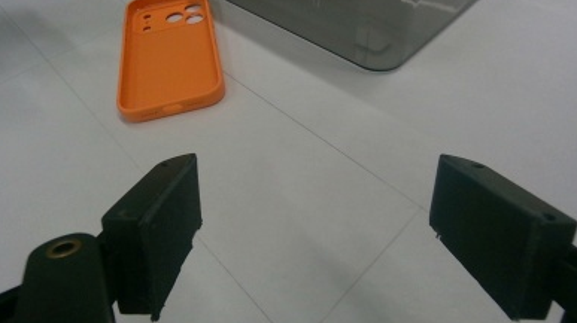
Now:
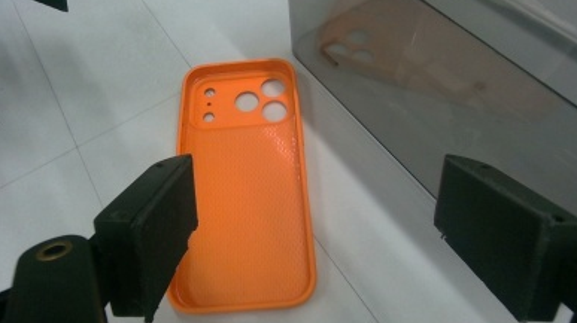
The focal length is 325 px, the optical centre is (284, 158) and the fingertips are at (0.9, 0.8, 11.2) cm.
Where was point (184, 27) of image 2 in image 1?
out of view
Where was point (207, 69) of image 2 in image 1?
[143, 0]
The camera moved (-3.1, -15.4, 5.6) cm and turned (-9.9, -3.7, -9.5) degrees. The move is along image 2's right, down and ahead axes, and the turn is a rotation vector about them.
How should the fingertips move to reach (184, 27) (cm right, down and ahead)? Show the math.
In image 1: out of view, so can't triangulate
Depth by eye ~ 25.6 cm
Right of the camera = (x - centre x) * depth / focal length = (184 - 284) * 25.6 / 325 = -7.9 cm
Down from the camera = (y - centre y) * depth / focal length = (27 - 158) * 25.6 / 325 = -10.3 cm
Offset = (right, down, depth) - fingertips = (-7.9, -10.3, 25.6) - (0.9, 0.8, 11.2) = (-8.8, -11.1, 14.4) cm
Between the fingers? no
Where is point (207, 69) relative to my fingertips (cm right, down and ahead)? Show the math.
In image 1: (143, 0)
Lens distortion: small
With the camera's turn undone = (143, 0) rotated by (9.9, 3.7, 9.5) degrees = (188, -94)
Parallax in y = -94 - 69 = -163 px
Pixels from centre = -94 - 158 = -252 px
Depth = (focal length * move down - pixels from centre * move ahead) / parallax = (325 * (-15.4) - (-252) * 5.6) / (-163) = (-5005 - (-1411.2)) / (-163) = -3593.8 / (-163) = 22.0 cm
Right of the camera = (x - centre x) * depth / focal length = (207 - 284) * 22.0 / 325 = -5.2 cm
Down from the camera = (y - centre y) * depth / focal length = (69 - 158) * 22.0 / 325 = -6.0 cm
Offset = (right, down, depth) - fingertips = (-5.2, -6.0, 22.0) - (0.9, 0.8, 11.2) = (-6.1, -6.8, 10.8) cm
Between the fingers? no
